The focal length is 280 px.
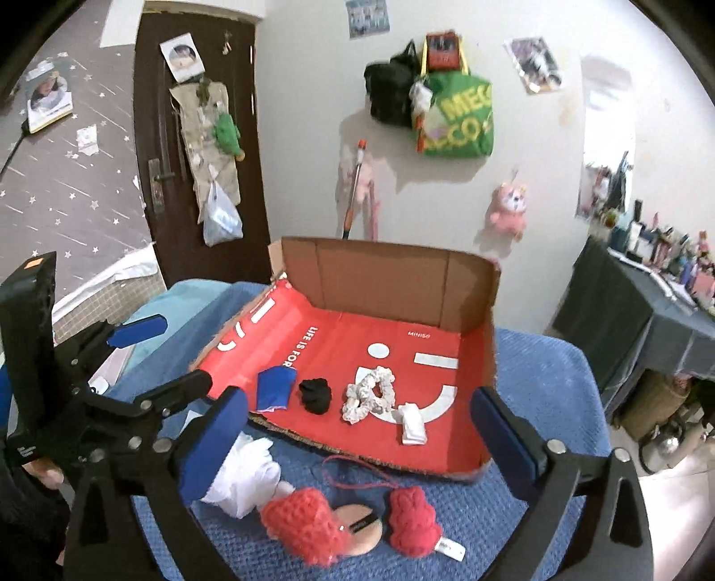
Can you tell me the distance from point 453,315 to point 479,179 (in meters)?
0.948

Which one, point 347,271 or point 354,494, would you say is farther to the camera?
point 347,271

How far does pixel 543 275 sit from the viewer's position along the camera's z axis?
1131 mm

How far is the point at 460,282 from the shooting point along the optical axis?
383mm

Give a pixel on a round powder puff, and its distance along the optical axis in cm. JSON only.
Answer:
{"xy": [357, 529], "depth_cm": 19.2}

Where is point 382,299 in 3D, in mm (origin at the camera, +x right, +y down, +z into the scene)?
(39, -18, 450)

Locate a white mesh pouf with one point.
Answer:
(243,473)

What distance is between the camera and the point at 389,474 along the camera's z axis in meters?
0.249

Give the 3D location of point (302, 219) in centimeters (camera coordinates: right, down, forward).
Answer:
(-33.1, -54.0, 155.2)

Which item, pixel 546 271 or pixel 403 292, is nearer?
pixel 403 292

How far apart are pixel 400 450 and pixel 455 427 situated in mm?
72

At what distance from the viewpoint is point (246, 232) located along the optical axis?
4.920 ft

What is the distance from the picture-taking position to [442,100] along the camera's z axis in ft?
2.574

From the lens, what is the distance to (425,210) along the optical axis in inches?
48.52

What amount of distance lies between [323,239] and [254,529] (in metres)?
0.408

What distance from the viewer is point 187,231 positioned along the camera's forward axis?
1118 millimetres

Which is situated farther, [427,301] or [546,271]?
[546,271]

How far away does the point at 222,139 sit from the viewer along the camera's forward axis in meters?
1.039

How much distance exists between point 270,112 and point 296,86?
0.237 meters

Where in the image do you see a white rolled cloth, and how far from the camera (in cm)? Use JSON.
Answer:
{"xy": [411, 424], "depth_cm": 27.6}

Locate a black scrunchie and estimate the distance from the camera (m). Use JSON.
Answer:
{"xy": [314, 394], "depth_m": 0.306}

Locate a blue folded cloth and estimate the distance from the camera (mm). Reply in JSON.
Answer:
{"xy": [275, 386], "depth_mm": 336}

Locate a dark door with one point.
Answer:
(158, 97)
